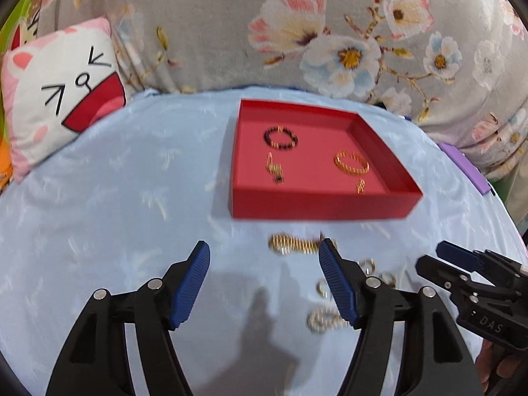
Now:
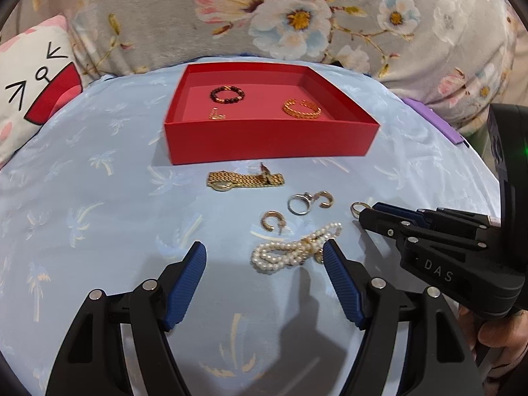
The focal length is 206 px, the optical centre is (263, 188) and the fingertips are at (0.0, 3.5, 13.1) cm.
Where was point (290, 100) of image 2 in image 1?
[340, 151]
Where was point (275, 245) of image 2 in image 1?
[328, 311]
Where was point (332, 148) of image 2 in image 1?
[378, 213]
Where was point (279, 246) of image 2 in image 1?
[330, 311]
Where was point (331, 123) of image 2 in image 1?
[379, 196]
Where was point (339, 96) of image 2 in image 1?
[386, 153]
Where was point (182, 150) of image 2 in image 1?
[245, 207]
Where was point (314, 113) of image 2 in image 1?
[364, 169]
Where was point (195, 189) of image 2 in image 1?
[257, 249]
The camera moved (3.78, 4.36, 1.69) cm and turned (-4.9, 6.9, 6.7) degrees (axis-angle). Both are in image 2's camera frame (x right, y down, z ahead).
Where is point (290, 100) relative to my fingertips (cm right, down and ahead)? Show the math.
Same point in image 1: (340, 151)
Lens distortion: too large to triangulate
Estimated depth ≈ 31.7 cm
Right of the camera ≈ 4.5 cm
Down from the camera ≈ -14.6 cm
Offset = (right, down, depth) - fingertips = (4.5, -14.6, 31.7) - (0.0, 3.5, 13.1) = (4.5, -18.1, 18.6) cm
Is that point where the fingertips would close? no
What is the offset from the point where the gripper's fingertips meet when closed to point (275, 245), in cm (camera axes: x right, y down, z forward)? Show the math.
Same point in image 1: (328, 311)
Lens distortion: too large to triangulate
Estimated depth ≈ 14.0 cm
Right of the camera ≈ 0.9 cm
Down from the camera ≈ 4.0 cm
Offset = (right, down, depth) - fingertips = (0.9, 4.0, 14.0) - (0.0, 3.5, 13.1) = (0.9, 0.5, 0.9) cm
Is that point where the fingertips would close? maybe
